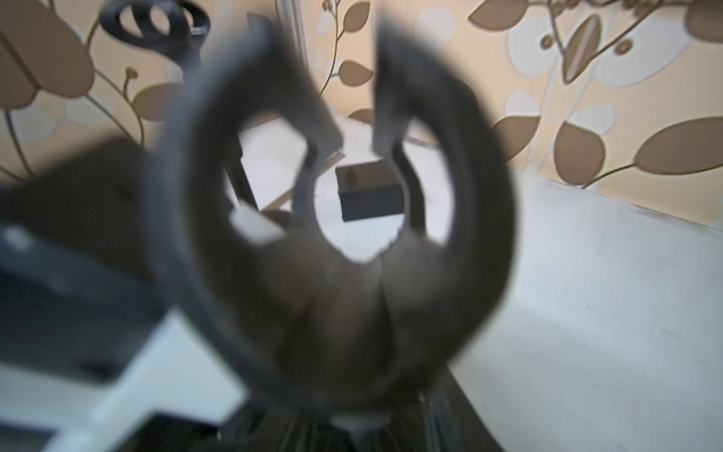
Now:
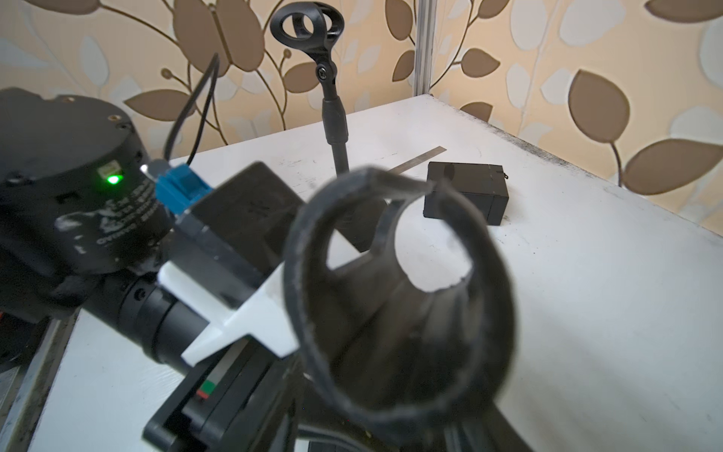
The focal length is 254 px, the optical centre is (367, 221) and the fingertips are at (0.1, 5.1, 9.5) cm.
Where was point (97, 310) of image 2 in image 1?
out of view
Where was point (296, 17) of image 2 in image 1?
[138, 11]
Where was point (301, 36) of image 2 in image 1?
[151, 36]
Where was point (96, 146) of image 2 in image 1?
out of view
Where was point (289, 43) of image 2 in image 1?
[135, 43]
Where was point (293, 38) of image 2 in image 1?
[140, 38]
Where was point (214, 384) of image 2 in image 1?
out of view
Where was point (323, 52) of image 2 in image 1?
[188, 51]
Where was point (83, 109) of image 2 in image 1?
out of view
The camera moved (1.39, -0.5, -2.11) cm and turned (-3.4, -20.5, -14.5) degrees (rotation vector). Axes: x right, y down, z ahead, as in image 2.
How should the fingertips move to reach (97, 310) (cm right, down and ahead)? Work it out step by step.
Same point in image 1: out of view, so can't triangulate
Depth by eye ≈ 14.3 cm
Right of the camera ≈ -15.3 cm
Down from the camera ≈ 4.7 cm
Offset = (right, down, depth) - fingertips = (-15.3, 4.7, 14.3) - (0.1, 5.1, 9.5) = (-15.4, -0.4, 4.8) cm
Would closing now pinch that exact spot? no
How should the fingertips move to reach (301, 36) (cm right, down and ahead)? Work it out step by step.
Same point in image 1: (151, 36)
Lens distortion: small, but non-square pixels can throw off triangulation
Depth by eye ≈ 22.3 cm
Right of the camera ≈ -5.9 cm
Down from the camera ≈ -15.2 cm
Offset = (right, down, depth) - fingertips = (-5.9, -15.2, 22.3) - (0.1, 5.1, 9.5) = (-6.0, -20.3, 12.8) cm
Would closing now pinch that exact spot? no
